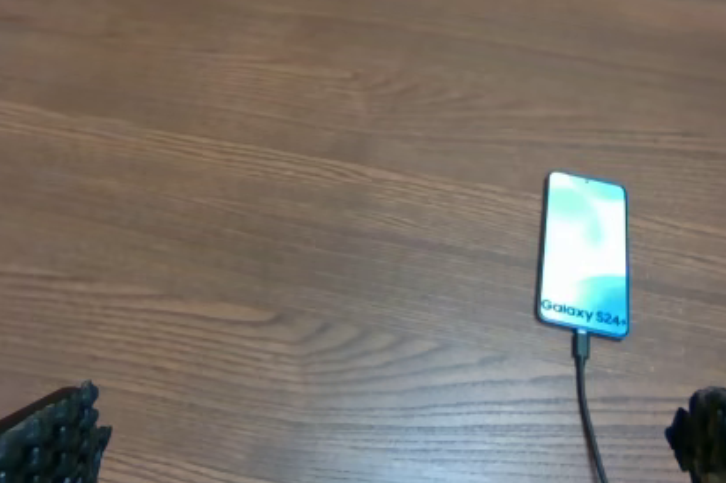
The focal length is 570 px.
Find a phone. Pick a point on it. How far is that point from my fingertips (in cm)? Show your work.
Where the fingertips would meet: pixel (367, 420), depth ≈ 9.5 cm
Phone: pixel (585, 258), depth ≈ 49.7 cm
Ahead = object depth - fingertip depth = 49.7 - 9.5 = 40.2 cm
Right of the fingertips ≈ 18.5 cm
Down from the fingertips ≈ 0.1 cm
Distance = √(ahead² + right² + down²) = √(40.2² + 18.5² + 0.1²) = 44.3 cm
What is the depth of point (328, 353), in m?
0.44
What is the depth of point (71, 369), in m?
0.42
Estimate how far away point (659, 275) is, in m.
0.50
